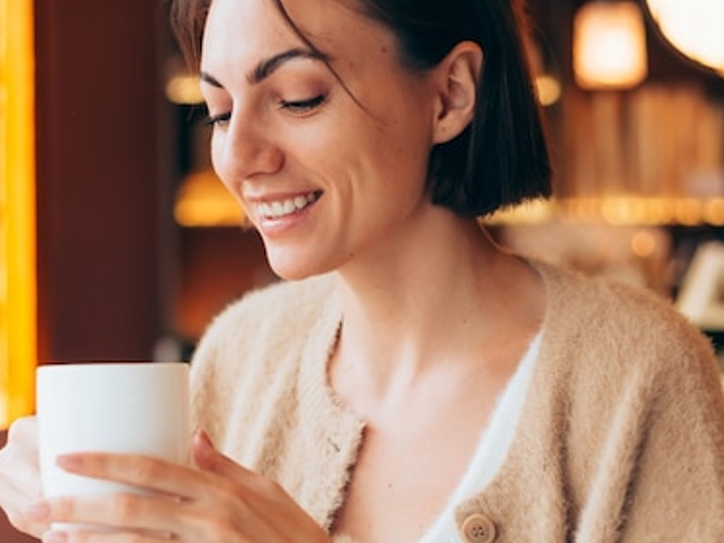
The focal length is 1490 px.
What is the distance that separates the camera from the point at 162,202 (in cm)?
437

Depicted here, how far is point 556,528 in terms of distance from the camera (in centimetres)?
124

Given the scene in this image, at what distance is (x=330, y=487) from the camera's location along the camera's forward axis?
1.34 metres

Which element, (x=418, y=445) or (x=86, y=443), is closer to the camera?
(x=86, y=443)

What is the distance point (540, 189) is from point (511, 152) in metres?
0.08

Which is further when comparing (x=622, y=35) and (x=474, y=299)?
(x=622, y=35)

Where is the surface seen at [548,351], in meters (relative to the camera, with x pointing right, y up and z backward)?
(0.16, -0.07, -1.30)

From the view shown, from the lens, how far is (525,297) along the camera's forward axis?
1379mm

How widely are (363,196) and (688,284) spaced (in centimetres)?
394

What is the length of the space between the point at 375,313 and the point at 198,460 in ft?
1.43

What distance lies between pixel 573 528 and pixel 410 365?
0.23 m

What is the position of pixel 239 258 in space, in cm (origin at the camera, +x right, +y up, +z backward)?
(-39, 4, -478)

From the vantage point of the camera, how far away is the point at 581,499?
1257 mm

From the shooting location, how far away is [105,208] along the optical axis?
433 centimetres

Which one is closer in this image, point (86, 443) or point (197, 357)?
point (86, 443)

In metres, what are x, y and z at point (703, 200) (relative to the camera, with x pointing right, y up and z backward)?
(1.17, 0.24, -5.13)

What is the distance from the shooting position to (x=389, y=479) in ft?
4.38

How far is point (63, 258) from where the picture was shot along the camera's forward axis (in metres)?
4.24

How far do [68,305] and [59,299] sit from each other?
0.05 meters

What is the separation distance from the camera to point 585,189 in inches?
199

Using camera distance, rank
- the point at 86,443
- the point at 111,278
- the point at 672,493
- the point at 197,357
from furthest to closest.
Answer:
1. the point at 111,278
2. the point at 197,357
3. the point at 672,493
4. the point at 86,443

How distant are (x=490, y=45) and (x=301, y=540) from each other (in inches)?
20.4

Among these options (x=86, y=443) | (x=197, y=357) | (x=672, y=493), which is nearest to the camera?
(x=86, y=443)
